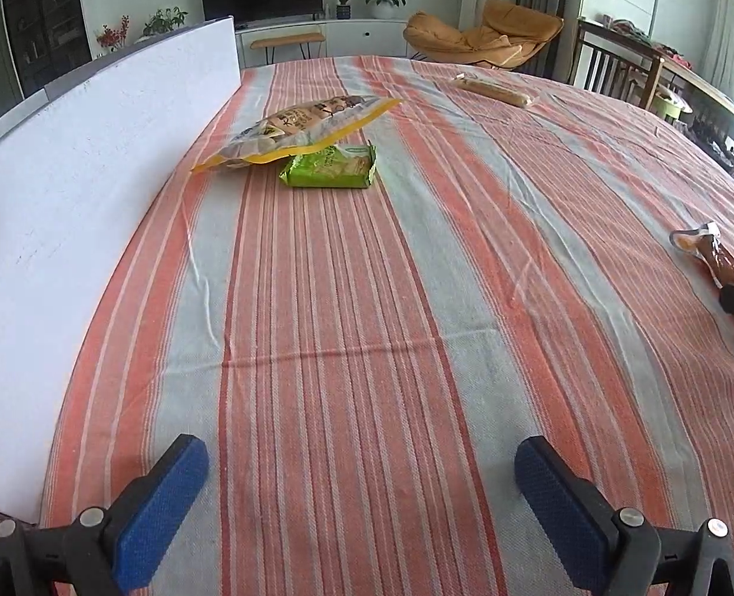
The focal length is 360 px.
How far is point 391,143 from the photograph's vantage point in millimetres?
252

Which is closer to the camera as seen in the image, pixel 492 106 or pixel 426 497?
pixel 426 497

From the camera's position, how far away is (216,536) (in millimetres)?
86

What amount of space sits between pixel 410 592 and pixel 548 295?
0.443 feet

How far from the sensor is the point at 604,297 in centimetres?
15.6

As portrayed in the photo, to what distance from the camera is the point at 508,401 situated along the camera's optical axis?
119mm

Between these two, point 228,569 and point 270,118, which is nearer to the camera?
point 228,569

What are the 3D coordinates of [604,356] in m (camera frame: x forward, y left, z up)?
(0.132, -0.104, -0.023)

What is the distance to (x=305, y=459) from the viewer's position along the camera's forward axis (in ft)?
0.344

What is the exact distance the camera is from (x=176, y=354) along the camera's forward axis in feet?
0.426

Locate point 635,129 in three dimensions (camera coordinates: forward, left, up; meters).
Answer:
(0.392, -0.400, 0.266)

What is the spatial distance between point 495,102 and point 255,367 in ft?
1.235

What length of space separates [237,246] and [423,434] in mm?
125

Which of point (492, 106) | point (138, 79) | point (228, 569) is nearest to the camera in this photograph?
point (228, 569)

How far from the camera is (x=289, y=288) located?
15.3cm

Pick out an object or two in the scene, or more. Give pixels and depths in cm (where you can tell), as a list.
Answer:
- white board (31,212)
- green packet (331,168): 20.6 cm
- yellow snack bag (296,127): 20.3 cm
- table (355,283): 15.6 cm

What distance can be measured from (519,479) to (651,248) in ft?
0.637

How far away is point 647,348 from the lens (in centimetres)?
13.5
